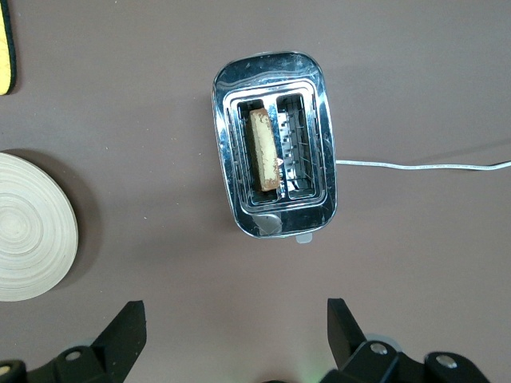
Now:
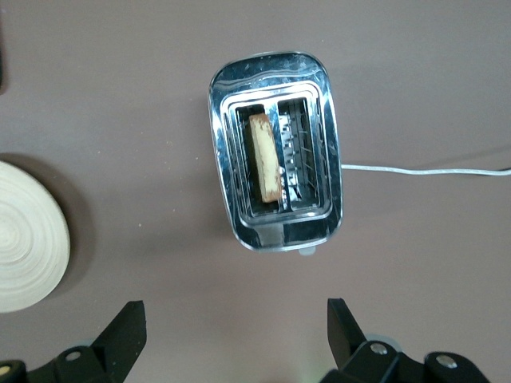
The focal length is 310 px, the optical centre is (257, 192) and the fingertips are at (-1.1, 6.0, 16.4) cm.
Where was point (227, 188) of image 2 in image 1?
[228, 178]
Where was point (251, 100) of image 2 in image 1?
[252, 96]
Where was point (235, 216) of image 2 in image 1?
[236, 204]
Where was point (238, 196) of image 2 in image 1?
[239, 186]
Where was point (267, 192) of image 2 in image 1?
[266, 180]
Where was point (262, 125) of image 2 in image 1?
[261, 118]
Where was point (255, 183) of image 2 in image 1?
[255, 177]
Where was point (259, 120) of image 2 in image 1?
[259, 113]
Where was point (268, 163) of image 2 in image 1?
[267, 153]
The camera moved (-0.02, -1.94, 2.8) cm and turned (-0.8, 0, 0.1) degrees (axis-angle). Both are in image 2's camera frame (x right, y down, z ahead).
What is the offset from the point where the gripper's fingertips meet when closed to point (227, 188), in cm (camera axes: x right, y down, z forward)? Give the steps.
Match in image 1: (228, 178)
Lens distortion: small
Corrected for the turn = (228, 178) rotated by (0.8, 0, -0.1) degrees = (228, 174)
Disparity in y = 174 - 188 = -14 px
Pixels from centre = 174 - 192 = -18 px
Depth = (focal length · move down - pixels from centre · move ahead) / disparity = (310 · (-1.94) - (-18) · 2.8) / (-14) = (-601.4 - (-50.4)) / (-14) = -551 / (-14) = 39.4 cm
Right of the camera = (x - centre x) · depth / focal length = (227 - 257) · 39.4 / 310 = -3.8 cm
Down from the camera = (y - centre y) · depth / focal length = (188 - 192) · 39.4 / 310 = -0.5 cm
Offset = (right, down, depth) - fingertips = (-3.8, -0.5, 39.4) - (-1.1, 6.0, 16.4) = (-2.7, -6.5, 23.0) cm
Would closing now pinch that exact spot? no
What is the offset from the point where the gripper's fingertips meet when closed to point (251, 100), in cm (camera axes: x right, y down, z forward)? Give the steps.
Match in image 1: (252, 96)
Lens distortion: small
Corrected for the turn = (252, 96) rotated by (0.8, 0, -0.1) degrees = (252, 91)
Disparity in y = 91 - 100 = -9 px, too small to triangulate
Depth ≈ 36.9 cm
Right of the camera = (x - centre x) · depth / focal length = (251 - 257) · 36.9 / 310 = -0.7 cm
Down from the camera = (y - centre y) · depth / focal length = (100 - 192) · 36.9 / 310 = -11.0 cm
Offset = (right, down, depth) - fingertips = (-0.7, -11.0, 36.9) - (-1.1, 6.0, 16.4) = (0.4, -17.0, 20.5) cm
Would closing now pinch that exact spot? no
